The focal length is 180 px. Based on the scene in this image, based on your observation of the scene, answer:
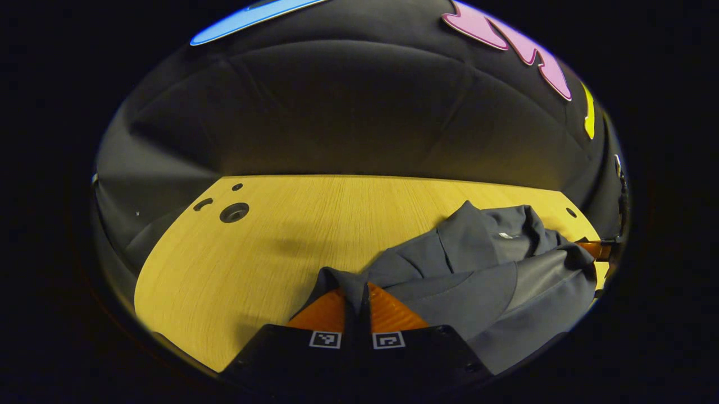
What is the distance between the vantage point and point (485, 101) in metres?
0.176

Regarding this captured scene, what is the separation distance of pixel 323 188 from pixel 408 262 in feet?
0.637

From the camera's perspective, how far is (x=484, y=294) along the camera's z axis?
13.1cm

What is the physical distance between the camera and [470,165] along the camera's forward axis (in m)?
0.296

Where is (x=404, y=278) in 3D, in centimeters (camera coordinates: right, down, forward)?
(4.5, 8.3, 16.3)

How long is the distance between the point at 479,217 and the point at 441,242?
73 mm

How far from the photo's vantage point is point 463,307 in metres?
0.123

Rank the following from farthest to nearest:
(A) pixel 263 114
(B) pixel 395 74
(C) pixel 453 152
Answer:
(C) pixel 453 152
(A) pixel 263 114
(B) pixel 395 74

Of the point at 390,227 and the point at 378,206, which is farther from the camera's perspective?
the point at 378,206

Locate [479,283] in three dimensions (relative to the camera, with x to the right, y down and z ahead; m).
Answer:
(0.130, 0.094, 0.144)

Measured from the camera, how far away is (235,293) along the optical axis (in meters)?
0.135

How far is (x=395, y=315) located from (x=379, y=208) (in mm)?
186

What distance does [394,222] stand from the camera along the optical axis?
235 millimetres

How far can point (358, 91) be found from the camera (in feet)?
0.628

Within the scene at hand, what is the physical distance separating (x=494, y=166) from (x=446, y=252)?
258 millimetres

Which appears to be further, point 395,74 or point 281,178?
point 281,178

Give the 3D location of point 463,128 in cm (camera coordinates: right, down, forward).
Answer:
(16.8, -14.1, 22.8)

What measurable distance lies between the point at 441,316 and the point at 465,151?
292 mm

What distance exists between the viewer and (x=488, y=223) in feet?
0.729

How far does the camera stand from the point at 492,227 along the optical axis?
21.9 centimetres

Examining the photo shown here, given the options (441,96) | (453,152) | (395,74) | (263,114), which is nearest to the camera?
(395,74)

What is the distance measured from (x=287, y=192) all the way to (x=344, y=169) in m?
0.113

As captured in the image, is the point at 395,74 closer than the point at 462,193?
Yes
